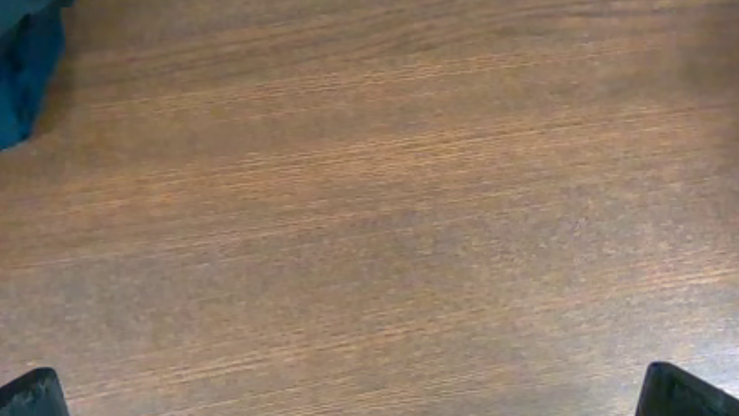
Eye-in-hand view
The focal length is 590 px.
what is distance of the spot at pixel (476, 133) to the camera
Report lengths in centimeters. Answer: 35.3 centimeters
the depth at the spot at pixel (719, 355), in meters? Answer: 0.326 meters
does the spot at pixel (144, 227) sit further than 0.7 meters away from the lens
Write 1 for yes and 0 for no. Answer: 0
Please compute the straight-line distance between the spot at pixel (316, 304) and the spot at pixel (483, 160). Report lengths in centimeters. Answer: 12.8 centimeters
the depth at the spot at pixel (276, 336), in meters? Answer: 0.319 meters
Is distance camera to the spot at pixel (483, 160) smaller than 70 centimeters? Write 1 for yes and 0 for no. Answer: 1
